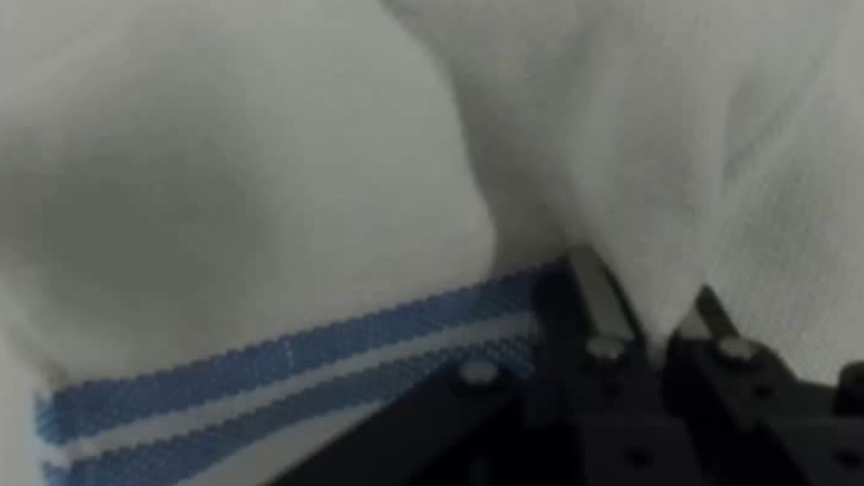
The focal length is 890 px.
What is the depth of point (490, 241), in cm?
16.3
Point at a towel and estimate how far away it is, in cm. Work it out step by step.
Location: (446, 84)
Edges: (9, 342), (826, 69)
Size in the image = sqrt((826 - 9)^2 + (342 - 69)^2) = 861 px
Physical size ≈ 15.3 cm
Distance = focal length * physical size / size in the image = 890 * 15.3 / 861 = 15.8 cm
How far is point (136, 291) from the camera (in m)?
0.156
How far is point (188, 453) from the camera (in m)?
0.159
